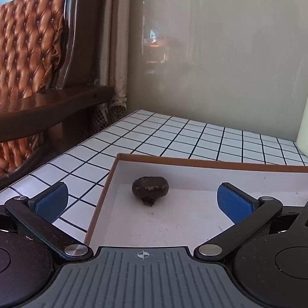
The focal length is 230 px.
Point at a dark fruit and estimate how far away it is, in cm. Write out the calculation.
Position in the image: (150, 191)
Edges: (136, 197), (163, 178)
Apparent size = √((163 − 136)² + (197 − 178)²) = 33 px
Actual size ≈ 3.9 cm
Depth = focal length × actual size ÷ apparent size = 230 × 3.9 ÷ 33 = 27.2 cm
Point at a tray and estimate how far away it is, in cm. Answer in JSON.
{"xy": [205, 162], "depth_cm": 28.4}
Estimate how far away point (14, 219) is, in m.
0.075
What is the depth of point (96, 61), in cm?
61.4
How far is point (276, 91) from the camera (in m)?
0.510
